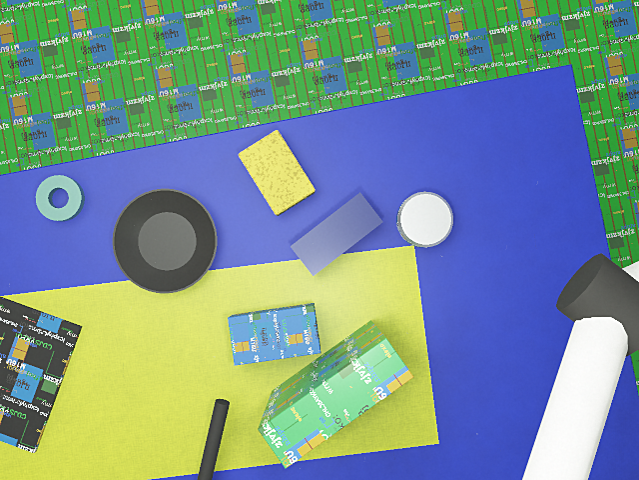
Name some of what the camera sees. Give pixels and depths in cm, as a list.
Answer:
- sponge (277, 173): 125.1 cm
- plate (165, 241): 127.8 cm

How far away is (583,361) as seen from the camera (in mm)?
882

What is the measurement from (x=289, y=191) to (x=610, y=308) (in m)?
0.532

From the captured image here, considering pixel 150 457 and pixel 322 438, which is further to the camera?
pixel 150 457

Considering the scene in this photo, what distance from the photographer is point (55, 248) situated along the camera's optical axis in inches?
50.49

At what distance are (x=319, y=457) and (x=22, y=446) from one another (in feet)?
1.509

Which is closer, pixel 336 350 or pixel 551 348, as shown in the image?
pixel 336 350

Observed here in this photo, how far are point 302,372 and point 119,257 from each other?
332 mm

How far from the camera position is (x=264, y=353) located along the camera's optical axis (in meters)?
1.204

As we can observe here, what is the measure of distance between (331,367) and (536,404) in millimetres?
400

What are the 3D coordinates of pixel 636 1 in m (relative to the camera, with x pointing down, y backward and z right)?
(-0.626, -2.152, 0.834)

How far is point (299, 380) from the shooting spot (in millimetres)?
1162

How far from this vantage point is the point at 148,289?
1257 mm

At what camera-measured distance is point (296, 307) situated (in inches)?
47.79

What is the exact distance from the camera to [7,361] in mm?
1267

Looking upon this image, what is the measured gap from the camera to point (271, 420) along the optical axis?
980 mm

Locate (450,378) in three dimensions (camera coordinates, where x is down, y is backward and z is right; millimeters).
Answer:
(216, -1277, 205)

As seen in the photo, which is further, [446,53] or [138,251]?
[446,53]
